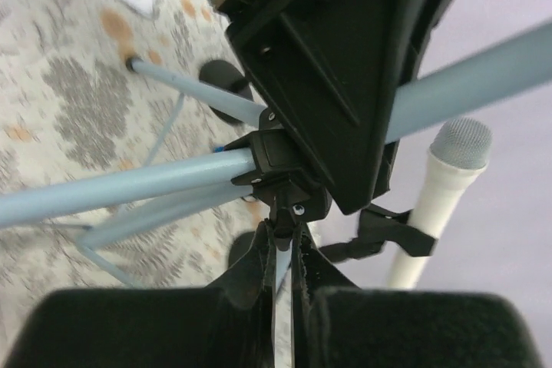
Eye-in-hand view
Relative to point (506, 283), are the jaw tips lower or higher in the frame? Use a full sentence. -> In the frame, the jaw tips appear higher than point (506, 283).
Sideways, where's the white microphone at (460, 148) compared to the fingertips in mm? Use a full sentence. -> The TCP must translate sideways to align with the white microphone at (460, 148), by 143 millimetres right.
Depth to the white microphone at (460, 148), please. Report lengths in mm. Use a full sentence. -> From where the picture was taken, the white microphone at (460, 148) is about 269 millimetres away.
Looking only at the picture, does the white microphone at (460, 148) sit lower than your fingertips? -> No.
